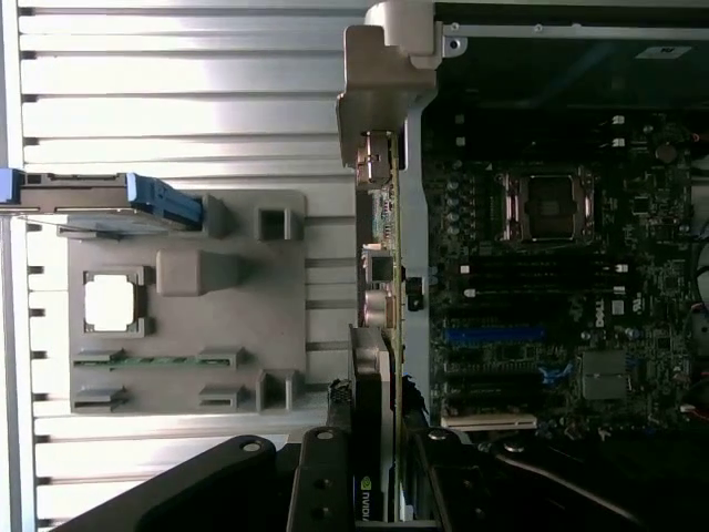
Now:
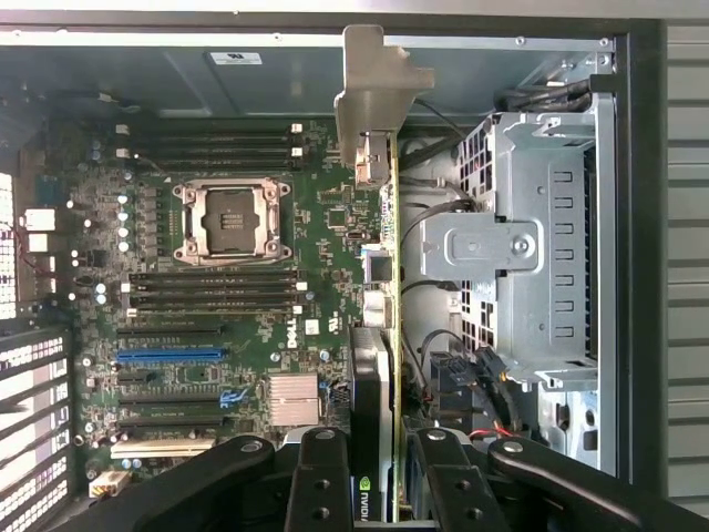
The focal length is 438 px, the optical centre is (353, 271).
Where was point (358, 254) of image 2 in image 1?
[659, 239]
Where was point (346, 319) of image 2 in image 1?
[648, 300]
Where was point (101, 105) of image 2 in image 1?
[455, 96]
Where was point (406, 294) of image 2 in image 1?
[700, 276]
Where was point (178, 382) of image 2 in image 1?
[496, 360]
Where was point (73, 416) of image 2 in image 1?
hidden
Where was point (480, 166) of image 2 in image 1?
out of view
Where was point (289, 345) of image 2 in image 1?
[597, 324]
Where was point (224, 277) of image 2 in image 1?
[539, 260]
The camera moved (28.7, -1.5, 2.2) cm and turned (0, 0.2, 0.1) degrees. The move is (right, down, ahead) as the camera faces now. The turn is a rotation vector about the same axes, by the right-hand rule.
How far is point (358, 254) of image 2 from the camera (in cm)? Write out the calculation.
In image 1: (659, 239)
Lens distortion: small
Corrected for the turn = (659, 239) rotated by (0, -0.2, -0.1) degrees = (657, 239)
Shift in x = 657 - 358 = 299 px
Pixels from centre = 657 - 353 = 304 px
Depth = (focal length · move right - pixels from centre · move ahead) / shift = (438 · 28.7 - 304 · 2.2) / 299 = (12570.6 - 668.8) / 299 = 11901.8 / 299 = 39.8 cm
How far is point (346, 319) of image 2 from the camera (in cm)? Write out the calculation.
In image 1: (648, 300)
Lens distortion: small
Corrected for the turn = (648, 300) rotated by (0, -0.2, -0.1) degrees = (646, 299)
Shift in x = 646 - 346 = 300 px
Pixels from centre = 646 - 353 = 293 px
Depth = (focal length · move right - pixels from centre · move ahead) / shift = (438 · 28.7 - 293 · 2.2) / 300 = (12570.6 - 644.6) / 300 = 11926 / 300 = 39.8 cm
